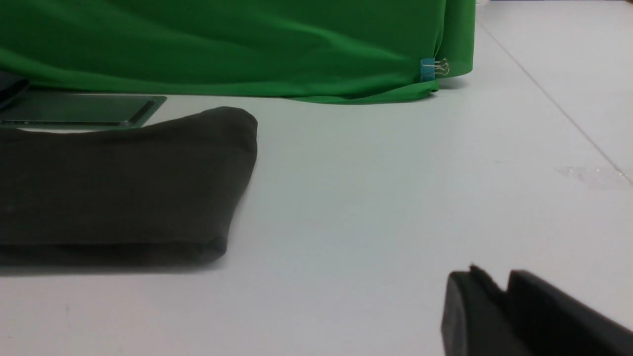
Distance of pixel (x=84, y=174) from camera < 0.3 m?
A. Yes
B. No
B.
Is the distance from the camera to pixel (x=54, y=97) greater than the distance to pixel (x=136, y=312)?
A. Yes
B. No
A.
I'm wondering how far pixel (x=243, y=147) is from pixel (x=461, y=228).
A. 0.249 m
B. 0.131 m
A.
How far does the camera sit from pixel (x=243, y=147)?
A. 0.310 m
B. 0.501 m
B.
distance from camera to pixel (x=461, y=228)?
A. 0.403 m
B. 0.232 m
C. 0.134 m
A.
which one is more distant pixel (x=612, y=308) or pixel (x=343, y=47)
A. pixel (x=343, y=47)
B. pixel (x=612, y=308)
A.
